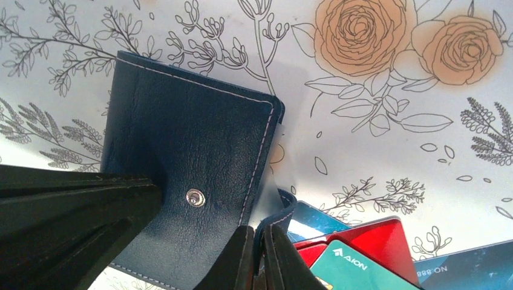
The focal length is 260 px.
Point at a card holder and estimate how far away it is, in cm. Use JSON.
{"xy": [191, 124], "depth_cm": 10.4}
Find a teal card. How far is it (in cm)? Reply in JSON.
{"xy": [346, 271], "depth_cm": 12.9}
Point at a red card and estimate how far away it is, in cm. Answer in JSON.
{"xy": [376, 238], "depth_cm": 12.5}
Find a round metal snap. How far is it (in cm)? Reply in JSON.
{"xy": [195, 196], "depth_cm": 11.3}
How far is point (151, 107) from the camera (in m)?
0.106
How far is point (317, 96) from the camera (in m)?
0.115
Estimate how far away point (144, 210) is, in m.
0.105
